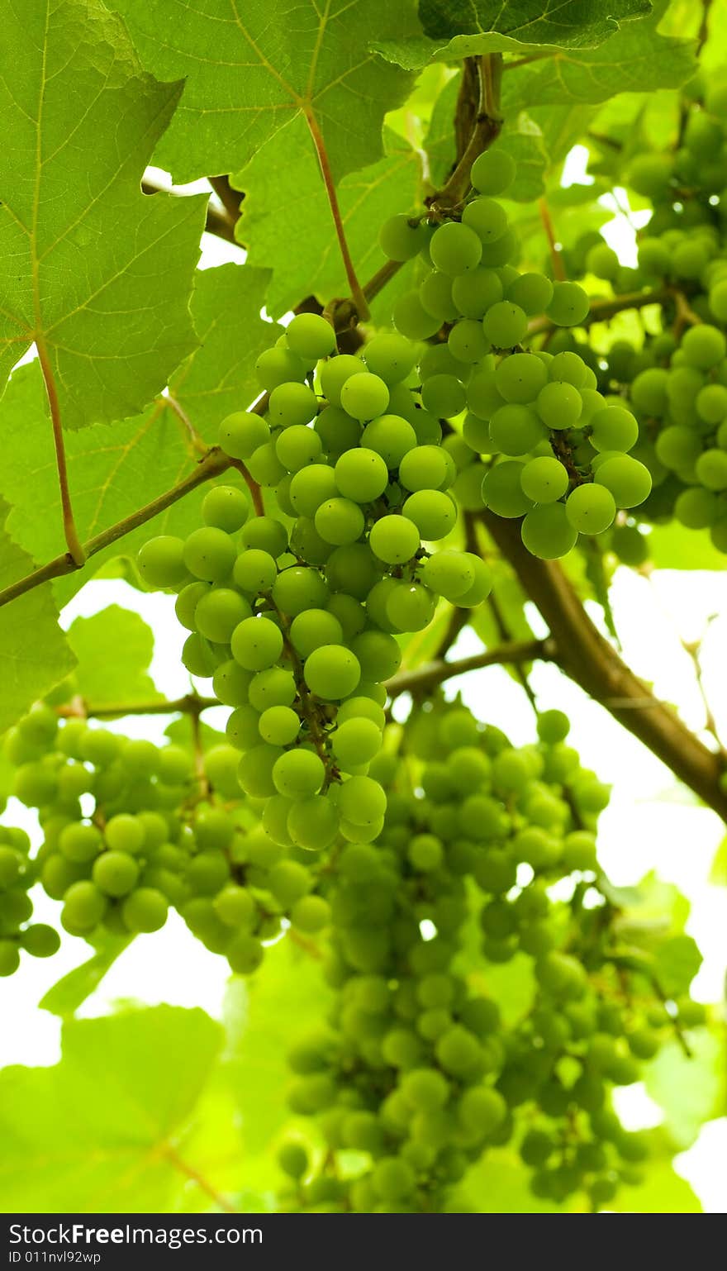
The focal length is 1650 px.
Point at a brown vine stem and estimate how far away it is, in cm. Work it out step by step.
Location: (59, 456)
Edges: (38, 335), (79, 568)
Size in the image = sqrt((79 - 38)^2 + (568 - 335)^2) = 237 px
True size ≈ 7.1 cm
Depth = focal length * true size / size in the image = 1650 * 7.1 / 237 = 49.4 cm
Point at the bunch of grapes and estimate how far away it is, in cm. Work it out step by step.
Location: (440, 1018)
Edges: (444, 1209), (505, 740)
Size in the image = sqrt((505 - 444)^2 + (1209 - 740)^2) = 473 px
True size ≈ 21.2 cm
Depth = focal length * true size / size in the image = 1650 * 21.2 / 473 = 74.0 cm
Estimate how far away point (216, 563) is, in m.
0.468
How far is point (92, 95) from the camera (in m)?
0.481
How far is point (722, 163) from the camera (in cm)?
68.5
